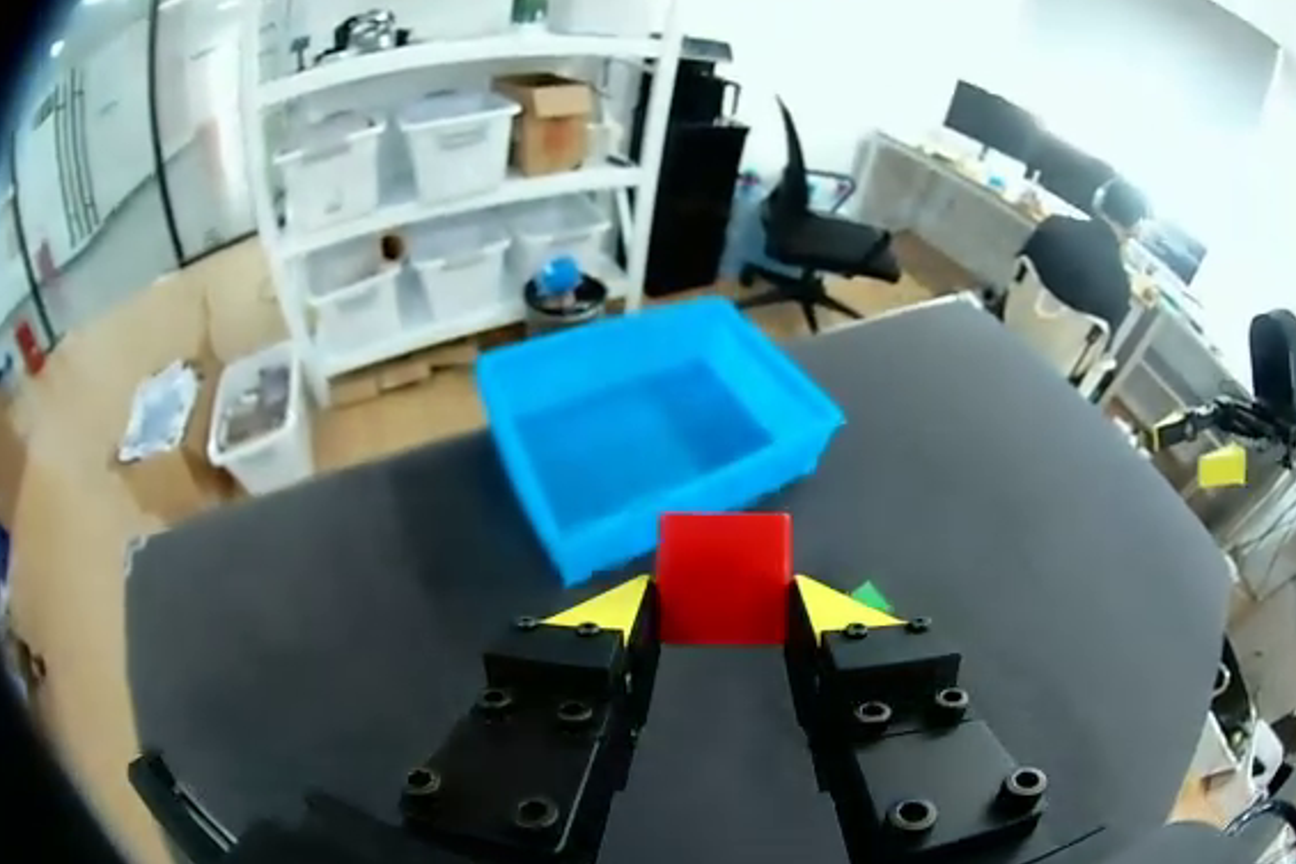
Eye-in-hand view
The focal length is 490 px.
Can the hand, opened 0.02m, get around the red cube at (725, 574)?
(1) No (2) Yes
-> (1) No
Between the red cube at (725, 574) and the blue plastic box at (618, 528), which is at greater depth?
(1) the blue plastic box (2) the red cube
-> (1) the blue plastic box
